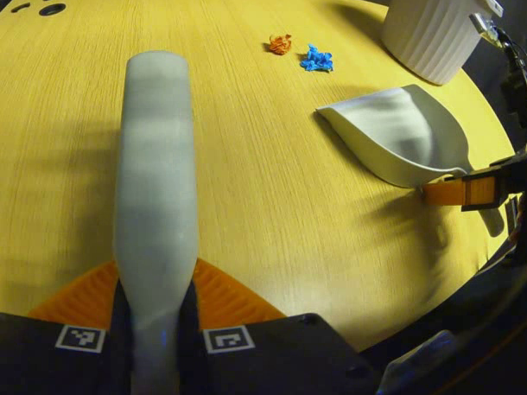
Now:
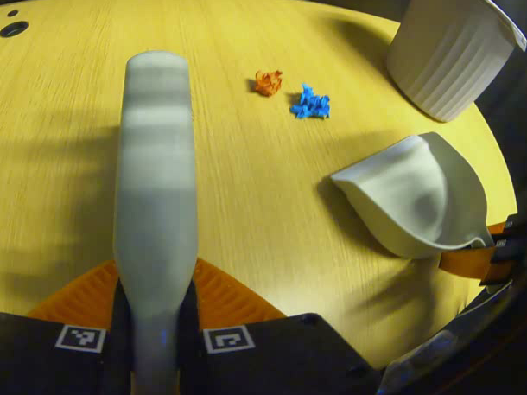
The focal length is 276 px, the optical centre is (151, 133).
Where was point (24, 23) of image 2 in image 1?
[61, 5]
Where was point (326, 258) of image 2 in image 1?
[349, 175]
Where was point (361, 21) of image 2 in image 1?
[357, 5]
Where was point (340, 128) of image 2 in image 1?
[344, 80]
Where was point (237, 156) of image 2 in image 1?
[261, 95]
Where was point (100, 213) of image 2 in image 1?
hidden
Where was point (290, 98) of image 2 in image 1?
[299, 56]
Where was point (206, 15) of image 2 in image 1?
out of view
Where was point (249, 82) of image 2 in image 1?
[264, 45]
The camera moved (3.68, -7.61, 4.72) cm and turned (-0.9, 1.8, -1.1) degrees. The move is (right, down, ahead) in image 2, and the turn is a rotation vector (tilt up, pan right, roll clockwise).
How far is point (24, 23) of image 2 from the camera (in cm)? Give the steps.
Match in image 1: (61, 5)
Lens distortion: too large to triangulate
Depth ≈ 40.8 cm
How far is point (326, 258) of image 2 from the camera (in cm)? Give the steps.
Match in image 1: (349, 175)
Lens distortion: too large to triangulate
Depth ≈ 18.4 cm
